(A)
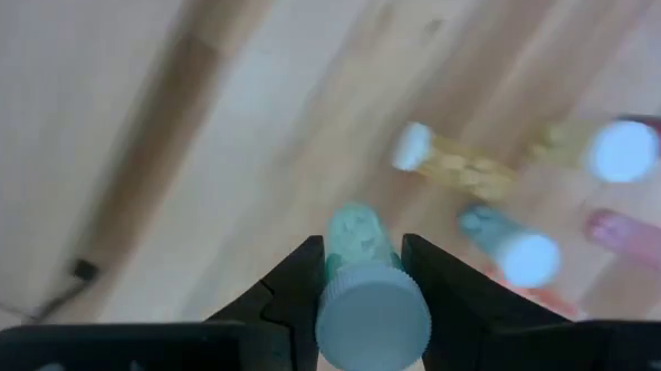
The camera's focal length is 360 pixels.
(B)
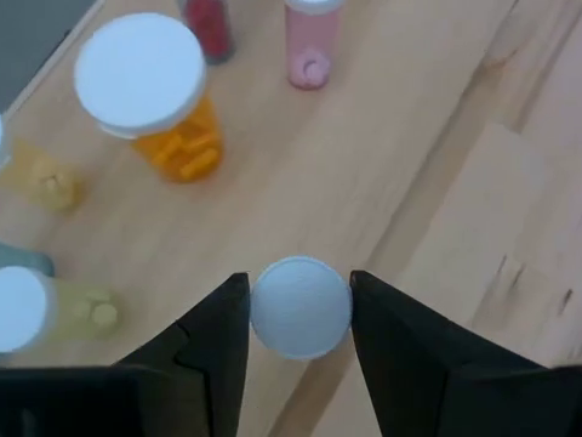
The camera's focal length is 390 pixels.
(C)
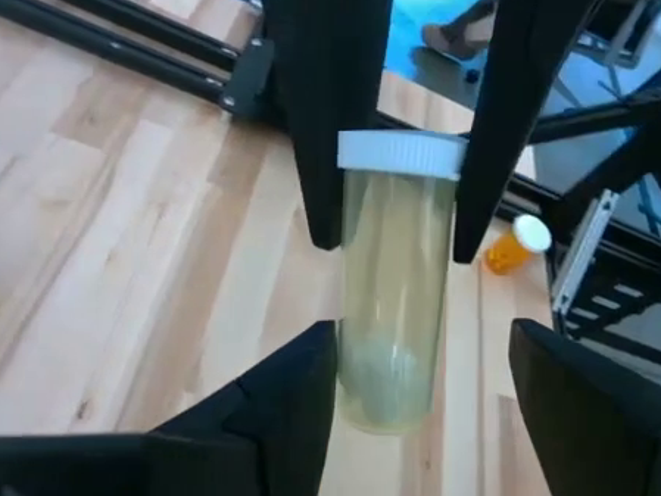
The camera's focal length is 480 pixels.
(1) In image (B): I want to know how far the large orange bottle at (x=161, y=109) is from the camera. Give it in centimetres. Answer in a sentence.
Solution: Relative to the camera, the large orange bottle at (x=161, y=109) sits at a depth of 13 centimetres.
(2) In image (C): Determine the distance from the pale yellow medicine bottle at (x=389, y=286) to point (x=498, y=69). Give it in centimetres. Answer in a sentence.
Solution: A string stretched from the pale yellow medicine bottle at (x=389, y=286) to point (x=498, y=69) would measure 4 centimetres.
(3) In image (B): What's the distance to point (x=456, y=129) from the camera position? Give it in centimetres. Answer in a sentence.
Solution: The camera sees point (x=456, y=129) at a depth of 25 centimetres.
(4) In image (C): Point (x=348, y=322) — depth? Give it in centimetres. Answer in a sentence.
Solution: From the look of it, point (x=348, y=322) is 10 centimetres from the camera.
